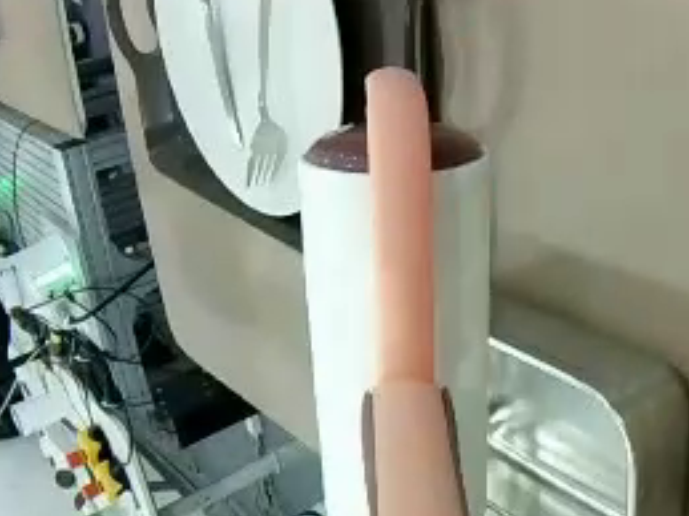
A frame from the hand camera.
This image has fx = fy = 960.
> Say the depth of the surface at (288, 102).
62.0cm.
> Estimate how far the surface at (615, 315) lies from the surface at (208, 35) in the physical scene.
I'd say 38.6cm.
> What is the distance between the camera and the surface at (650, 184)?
41.1cm or so.
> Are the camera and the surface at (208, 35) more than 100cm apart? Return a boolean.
False
